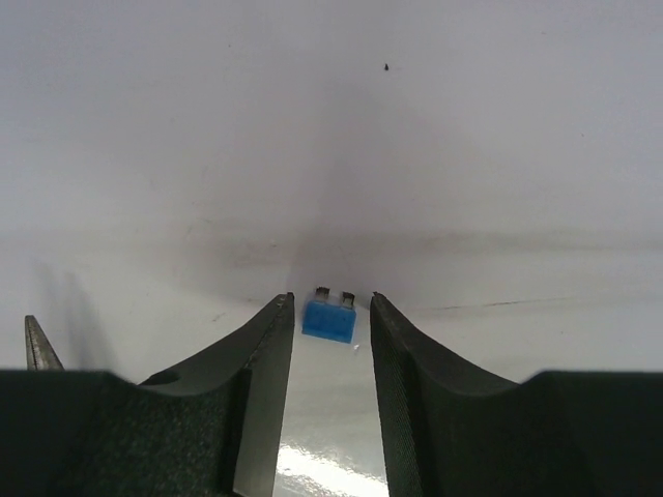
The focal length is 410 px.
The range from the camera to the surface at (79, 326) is 16 cm.
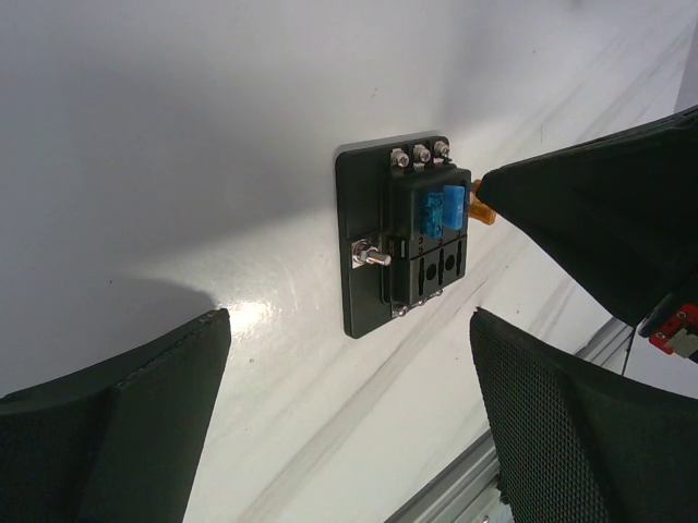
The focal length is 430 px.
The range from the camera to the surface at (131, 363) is 9 cm.
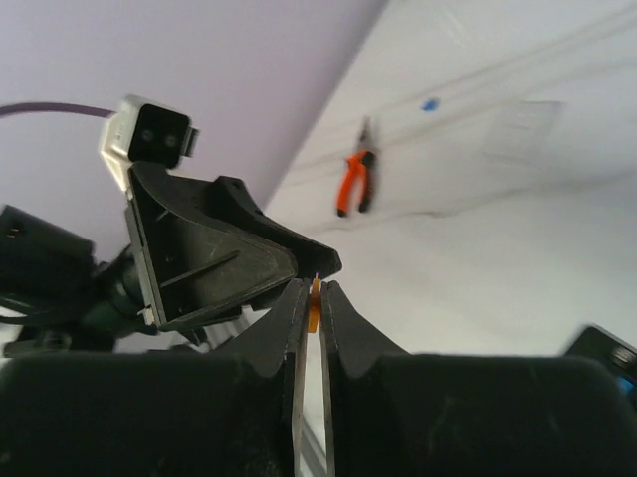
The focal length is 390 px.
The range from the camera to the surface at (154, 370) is 3 cm.
